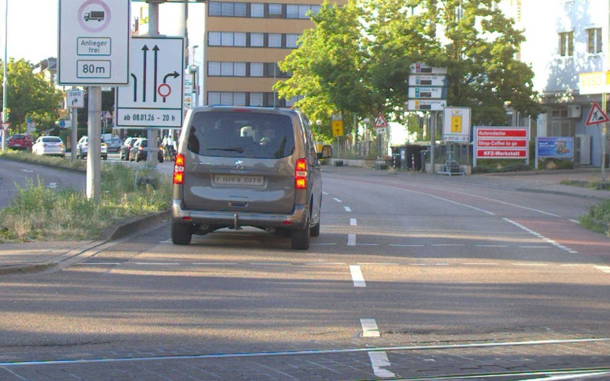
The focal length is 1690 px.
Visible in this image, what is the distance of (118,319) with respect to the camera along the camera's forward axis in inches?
562

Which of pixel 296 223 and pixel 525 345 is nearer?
pixel 525 345

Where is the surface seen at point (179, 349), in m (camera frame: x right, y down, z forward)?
(-0.93, 1.17, 12.55)

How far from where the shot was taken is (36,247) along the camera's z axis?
22.4 meters

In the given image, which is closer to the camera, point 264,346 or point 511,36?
point 264,346

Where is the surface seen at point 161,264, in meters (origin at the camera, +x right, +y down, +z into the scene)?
(-1.71, 0.88, 20.19)

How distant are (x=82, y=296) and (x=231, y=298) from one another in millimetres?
1408

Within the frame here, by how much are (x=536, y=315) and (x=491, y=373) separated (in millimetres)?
3845

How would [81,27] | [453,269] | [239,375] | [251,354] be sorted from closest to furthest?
[239,375]
[251,354]
[453,269]
[81,27]

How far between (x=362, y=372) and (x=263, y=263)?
955cm

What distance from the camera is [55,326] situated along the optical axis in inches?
540

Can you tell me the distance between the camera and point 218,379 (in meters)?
11.1

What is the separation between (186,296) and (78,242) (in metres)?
6.72

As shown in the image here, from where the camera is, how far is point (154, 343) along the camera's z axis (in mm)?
12799

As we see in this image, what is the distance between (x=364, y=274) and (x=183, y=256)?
9.18 feet

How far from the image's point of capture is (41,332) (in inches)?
525

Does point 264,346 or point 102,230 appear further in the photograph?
point 102,230

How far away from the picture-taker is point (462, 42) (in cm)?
7955

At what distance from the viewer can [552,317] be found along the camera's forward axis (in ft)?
50.0

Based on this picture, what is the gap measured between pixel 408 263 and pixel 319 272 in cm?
248

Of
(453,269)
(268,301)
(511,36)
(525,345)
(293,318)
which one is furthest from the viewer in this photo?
(511,36)

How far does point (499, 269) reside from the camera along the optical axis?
836 inches

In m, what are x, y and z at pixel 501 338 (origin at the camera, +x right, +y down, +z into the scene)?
(1.56, 1.17, 13.56)
